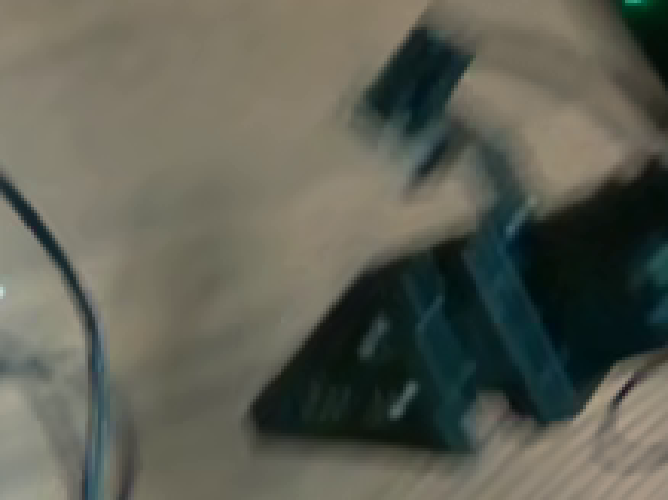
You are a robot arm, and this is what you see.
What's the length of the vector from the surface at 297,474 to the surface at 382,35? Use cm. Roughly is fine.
32
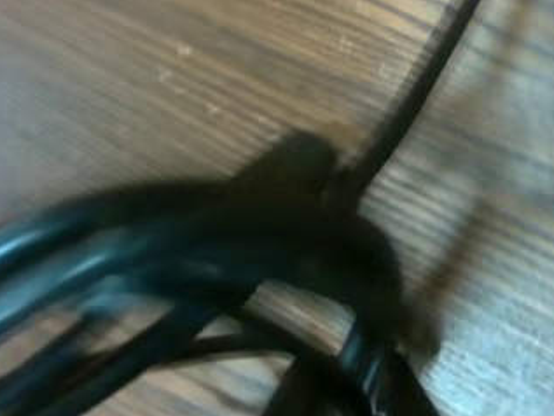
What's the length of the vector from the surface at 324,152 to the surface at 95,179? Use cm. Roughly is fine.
9
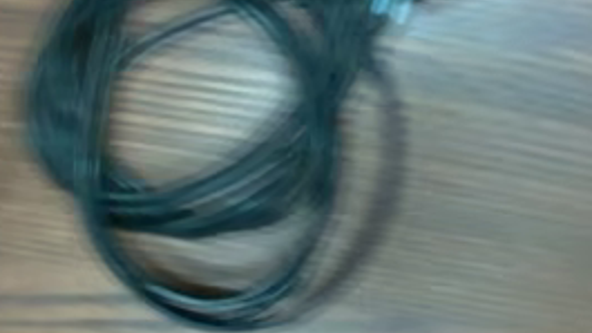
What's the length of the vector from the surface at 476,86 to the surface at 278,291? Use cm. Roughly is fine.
10
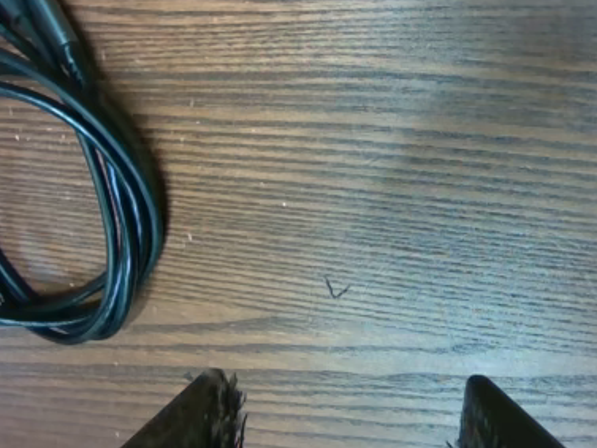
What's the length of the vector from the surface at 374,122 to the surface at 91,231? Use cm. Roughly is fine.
13
